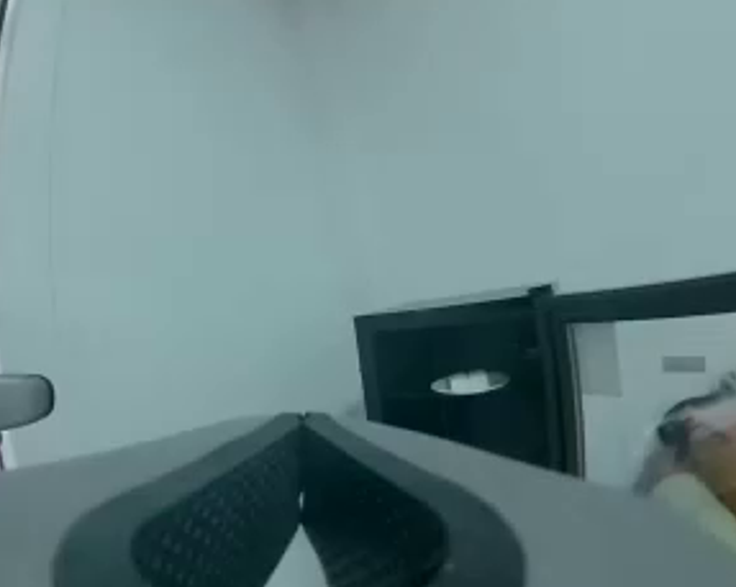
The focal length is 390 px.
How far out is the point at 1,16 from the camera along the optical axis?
0.461m

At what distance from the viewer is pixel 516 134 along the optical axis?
1058mm

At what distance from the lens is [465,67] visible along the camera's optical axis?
3.619ft

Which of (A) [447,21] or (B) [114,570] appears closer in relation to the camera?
(B) [114,570]

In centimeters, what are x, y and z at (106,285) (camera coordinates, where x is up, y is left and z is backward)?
(0.1, 49.2, -63.8)

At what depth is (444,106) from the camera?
115.1cm

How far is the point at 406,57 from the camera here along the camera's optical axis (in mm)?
1192

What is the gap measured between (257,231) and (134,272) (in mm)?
392

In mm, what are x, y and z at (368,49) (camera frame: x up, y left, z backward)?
(894, -19, -1260)

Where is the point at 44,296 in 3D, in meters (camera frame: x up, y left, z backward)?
(-0.023, 0.547, -0.533)

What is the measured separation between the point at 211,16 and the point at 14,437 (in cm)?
120.1

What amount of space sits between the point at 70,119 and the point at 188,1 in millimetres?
594

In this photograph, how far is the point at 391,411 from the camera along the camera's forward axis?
812 mm

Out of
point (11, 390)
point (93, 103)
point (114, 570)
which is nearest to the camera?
point (114, 570)

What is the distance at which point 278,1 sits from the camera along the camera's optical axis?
4.139 ft

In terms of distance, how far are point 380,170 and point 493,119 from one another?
16.13 inches

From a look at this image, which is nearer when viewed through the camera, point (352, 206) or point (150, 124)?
point (150, 124)

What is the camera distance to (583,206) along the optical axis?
99.3cm

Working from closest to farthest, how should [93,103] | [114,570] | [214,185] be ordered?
[114,570], [93,103], [214,185]

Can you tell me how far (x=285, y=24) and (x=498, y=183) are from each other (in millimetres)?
1045

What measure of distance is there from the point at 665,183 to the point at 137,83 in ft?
4.423

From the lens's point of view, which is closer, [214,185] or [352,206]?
[214,185]

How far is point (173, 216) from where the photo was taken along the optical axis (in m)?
0.786
